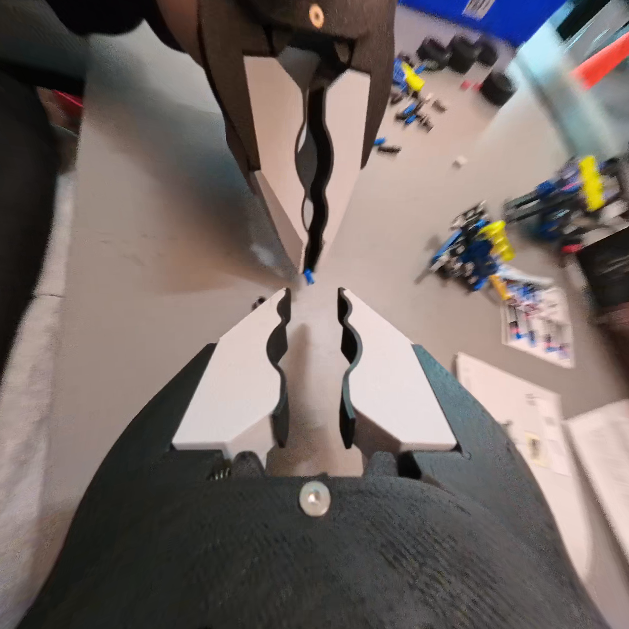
**Question:** From the camera, how far is the blue pin at (308, 276)? Use a full sentence.
**Answer:** The camera depth at the blue pin at (308, 276) is 6.8 inches.

**Question:** Depth reading at the spot at (470, 475)? Use a full sentence.
**Answer:** The picture puts the spot at (470, 475) at a depth of 2.2 inches.

**Question:** From where this photo was taken, how far away is the spot at (431, 246)? Use a full sentence.
**Answer:** The distance from the camera to the spot at (431, 246) comes out to 9.6 inches.

**Question:** Let me check the distance from the spot at (532, 415) to the blue pin at (308, 276). Use a full sentence.
**Answer:** The direct distance between the spot at (532, 415) and the blue pin at (308, 276) works out to 8.3 inches.

**Question:** Estimate the real-world distance between the spot at (20, 264) and the spot at (385, 401). Use a full sentence.
**Answer:** The spot at (20, 264) and the spot at (385, 401) are 8.1 inches apart.

**Question:** At what distance from the camera does the spot at (532, 415) appear? Use a full sentence.
**Answer:** Looking through the camera, the spot at (532, 415) is about 8.4 inches away.

**Question:** Guess how far the spot at (573, 116) is from the lens. Use a full sentence.
**Answer:** Relative to the camera, the spot at (573, 116) sits at a depth of 17.2 inches.

